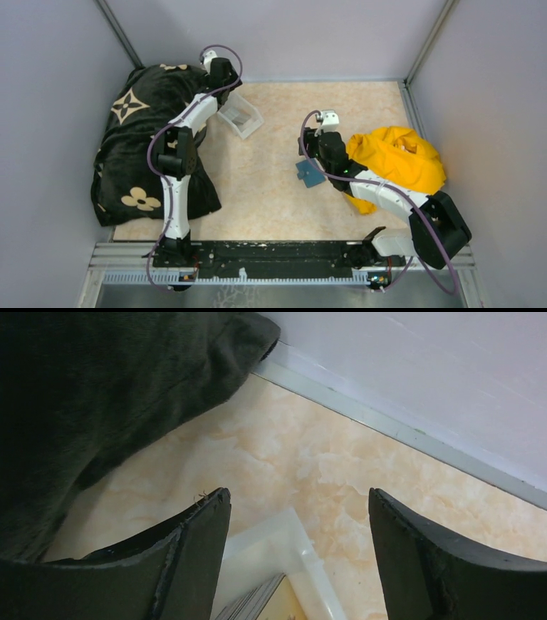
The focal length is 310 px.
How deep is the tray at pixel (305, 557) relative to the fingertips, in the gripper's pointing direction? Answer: Approximately 2.4 centimeters.
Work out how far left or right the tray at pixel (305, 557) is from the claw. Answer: From here, 0.6 centimeters to the right.
